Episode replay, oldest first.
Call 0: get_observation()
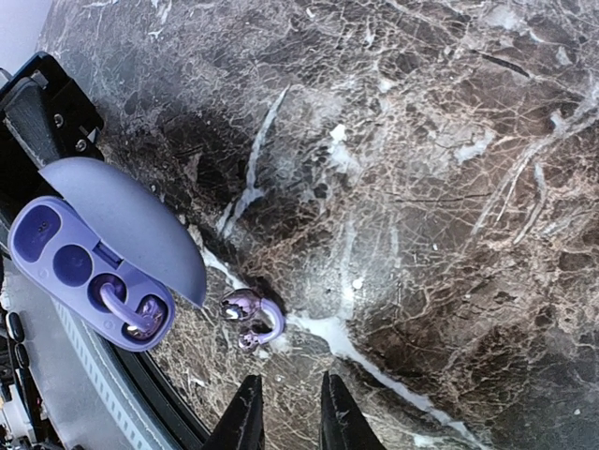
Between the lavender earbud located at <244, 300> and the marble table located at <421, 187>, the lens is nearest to the marble table.
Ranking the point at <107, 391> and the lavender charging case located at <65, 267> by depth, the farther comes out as the point at <107, 391>.
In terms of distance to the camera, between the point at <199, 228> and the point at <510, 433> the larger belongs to the point at <199, 228>.
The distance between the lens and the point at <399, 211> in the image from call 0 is 10.3 cm.
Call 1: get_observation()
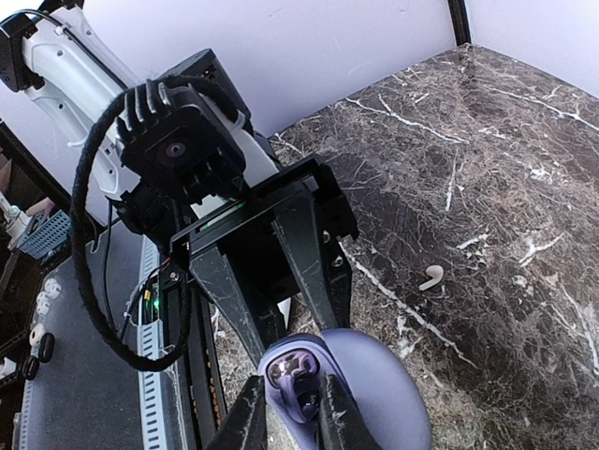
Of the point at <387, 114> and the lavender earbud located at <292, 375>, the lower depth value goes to the lavender earbud located at <292, 375>.
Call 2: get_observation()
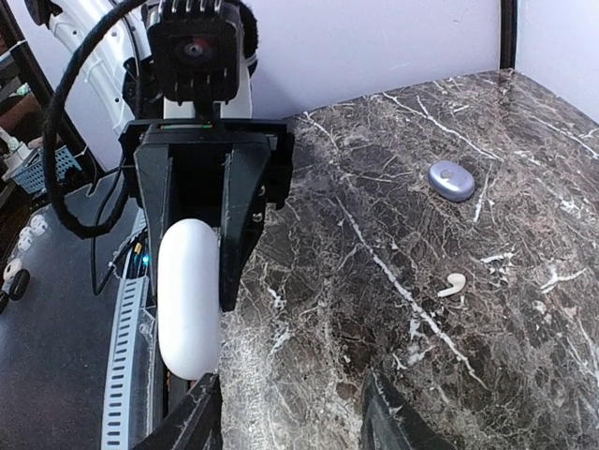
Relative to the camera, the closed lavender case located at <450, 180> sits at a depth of 34.2 cm.
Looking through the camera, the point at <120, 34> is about 23.0 cm away.
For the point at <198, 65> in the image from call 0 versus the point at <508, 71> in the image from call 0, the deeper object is the point at <198, 65> in the image from call 0.
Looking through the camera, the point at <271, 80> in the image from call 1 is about 60.1 cm away.
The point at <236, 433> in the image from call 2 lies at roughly 23.6 cm from the camera.
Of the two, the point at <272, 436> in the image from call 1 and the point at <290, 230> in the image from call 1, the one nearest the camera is the point at <272, 436> in the image from call 1.
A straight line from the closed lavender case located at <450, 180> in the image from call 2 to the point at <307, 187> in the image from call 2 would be 18.7 cm long.
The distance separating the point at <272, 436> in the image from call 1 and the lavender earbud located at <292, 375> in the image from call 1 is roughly 3.5 cm.
